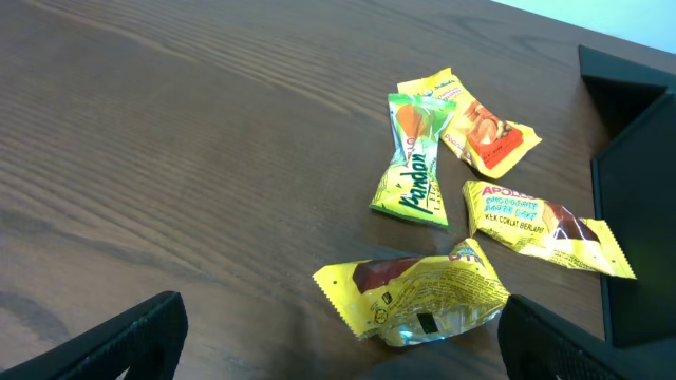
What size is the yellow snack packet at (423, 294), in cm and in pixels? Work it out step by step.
Real span ≈ 9.2 cm
Edge pixels: (338, 311), (499, 280)
Span in the image = √((499 − 338)² + (311 − 280)²) = 164 px
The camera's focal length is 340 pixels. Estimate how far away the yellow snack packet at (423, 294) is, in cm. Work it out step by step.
Distance = focal length × real span ÷ span in the image = 340 × 9.2 ÷ 164 = 19.1 cm
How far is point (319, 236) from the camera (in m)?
0.233
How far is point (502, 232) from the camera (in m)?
0.239
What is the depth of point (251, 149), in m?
0.273
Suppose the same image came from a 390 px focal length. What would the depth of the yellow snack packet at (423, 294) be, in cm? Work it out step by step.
Distance = focal length × real span ÷ span in the image = 390 × 9.2 ÷ 164 = 21.9 cm
